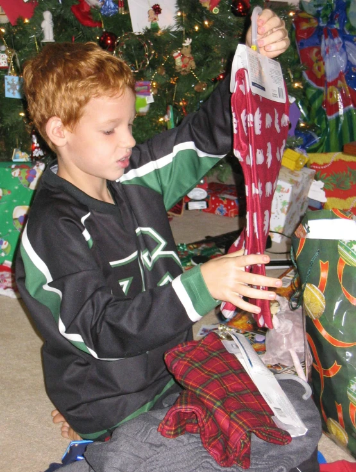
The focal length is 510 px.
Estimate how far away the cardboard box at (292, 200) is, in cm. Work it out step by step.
Edges: (297, 171), (280, 243)
Actual size ≈ 30.4 cm
Size in the image = √((297 - 280)² + (243 - 171)²) = 74 px
Depth = focal length × actual size / size in the image = 510 × 30.4 / 74 = 209.5 cm
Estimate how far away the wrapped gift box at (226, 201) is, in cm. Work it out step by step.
Edges: (203, 210), (244, 210)
Actual size ≈ 18.9 cm
Size in the image = 244 - 203 = 41 px
Depth = focal length × actual size / size in the image = 510 × 18.9 / 41 = 235.1 cm
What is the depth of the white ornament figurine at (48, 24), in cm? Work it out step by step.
Edges: (47, 10), (47, 42)
Actual size ≈ 11.8 cm
Size in the image = 42 - 10 = 32 px
Depth = focal length × actual size / size in the image = 510 × 11.8 / 32 = 188.1 cm
